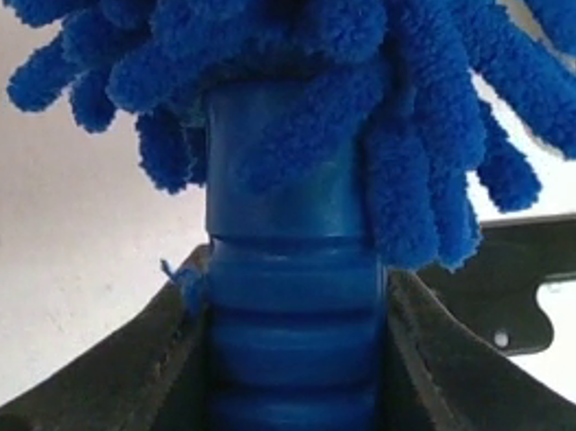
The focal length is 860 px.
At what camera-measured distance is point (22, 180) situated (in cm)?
27.5

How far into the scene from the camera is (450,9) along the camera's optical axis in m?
0.106

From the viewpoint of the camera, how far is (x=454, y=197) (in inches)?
4.28

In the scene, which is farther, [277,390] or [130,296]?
[130,296]

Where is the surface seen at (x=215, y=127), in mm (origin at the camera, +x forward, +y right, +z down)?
(114, -10, -12)

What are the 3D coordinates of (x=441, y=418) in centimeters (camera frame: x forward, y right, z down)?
(7.8, 1.4, 1.8)

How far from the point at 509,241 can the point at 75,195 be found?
0.144 metres

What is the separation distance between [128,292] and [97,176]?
3.9 centimetres

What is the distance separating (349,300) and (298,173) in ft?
0.062

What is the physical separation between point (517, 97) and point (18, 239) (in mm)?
205

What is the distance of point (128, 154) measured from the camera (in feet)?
0.913

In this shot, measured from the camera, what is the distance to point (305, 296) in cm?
11.2

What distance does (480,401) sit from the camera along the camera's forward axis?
8.3cm

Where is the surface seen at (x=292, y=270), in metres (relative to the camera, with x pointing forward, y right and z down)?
(0.111, 0.001, 0.007)

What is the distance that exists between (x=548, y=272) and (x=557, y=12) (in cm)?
19.3

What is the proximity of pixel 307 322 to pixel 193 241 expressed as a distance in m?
0.172

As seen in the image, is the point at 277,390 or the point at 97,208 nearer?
the point at 277,390

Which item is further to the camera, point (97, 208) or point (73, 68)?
point (97, 208)

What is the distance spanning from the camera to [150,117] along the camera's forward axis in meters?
0.123

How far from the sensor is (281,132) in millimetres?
104

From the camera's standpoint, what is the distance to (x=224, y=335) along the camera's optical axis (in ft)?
0.373
